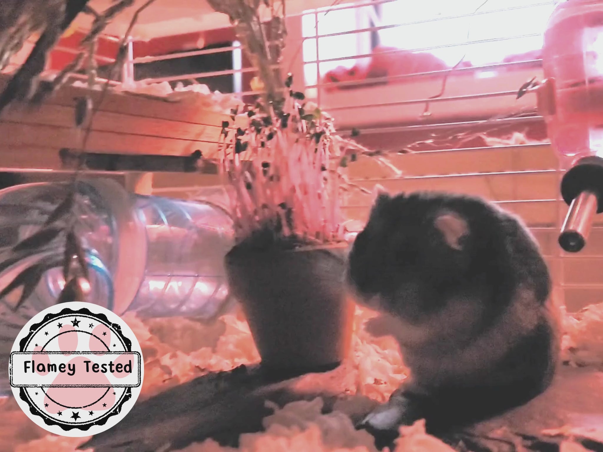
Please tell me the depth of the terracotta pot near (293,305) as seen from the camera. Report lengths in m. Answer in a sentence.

Along the camera's viewing axis, the terracotta pot near (293,305) is 0.388 m out.

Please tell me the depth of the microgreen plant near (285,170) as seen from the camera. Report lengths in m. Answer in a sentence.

Along the camera's viewing axis, the microgreen plant near (285,170) is 0.401 m out.

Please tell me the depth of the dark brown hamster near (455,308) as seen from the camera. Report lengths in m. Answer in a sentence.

Along the camera's viewing axis, the dark brown hamster near (455,308) is 0.345 m out.

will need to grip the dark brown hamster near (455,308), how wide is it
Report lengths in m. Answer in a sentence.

A grasp on the dark brown hamster near (455,308) requires a jaw opening of about 0.077 m.

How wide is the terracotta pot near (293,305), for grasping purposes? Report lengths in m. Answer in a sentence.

From the image, the width of the terracotta pot near (293,305) is estimated at 0.066 m.

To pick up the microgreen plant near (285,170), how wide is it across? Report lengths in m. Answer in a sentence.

The true width of the microgreen plant near (285,170) is 0.061 m.

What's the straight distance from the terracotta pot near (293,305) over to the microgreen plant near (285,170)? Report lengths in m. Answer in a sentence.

The terracotta pot near (293,305) and the microgreen plant near (285,170) are 0.064 m apart.

